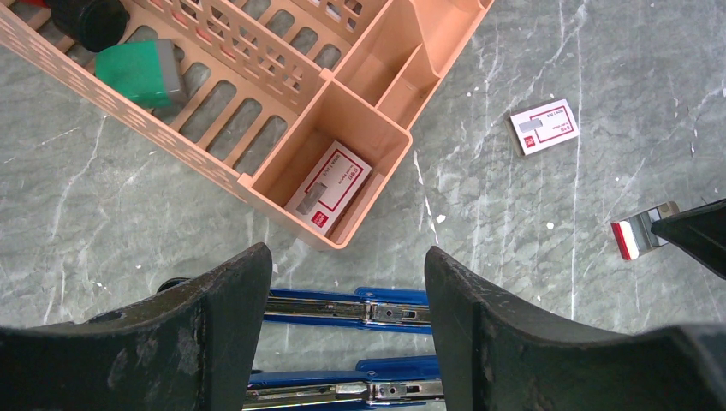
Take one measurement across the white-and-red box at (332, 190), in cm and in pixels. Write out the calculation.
Real size ≈ 3.7 cm
Edge pixels: (309, 174), (349, 202)
Apparent size = √((349 − 309)² + (202 − 174)²) = 49 px
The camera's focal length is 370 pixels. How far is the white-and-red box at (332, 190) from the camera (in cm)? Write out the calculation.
Distance = focal length × real size ÷ apparent size = 370 × 3.7 ÷ 49 = 27.9 cm
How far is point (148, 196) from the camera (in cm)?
27.0
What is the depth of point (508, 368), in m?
0.065
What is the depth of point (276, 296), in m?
0.258
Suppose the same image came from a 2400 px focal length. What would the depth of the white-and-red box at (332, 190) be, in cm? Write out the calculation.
Distance = focal length × real size ÷ apparent size = 2400 × 3.7 ÷ 49 = 181.2 cm
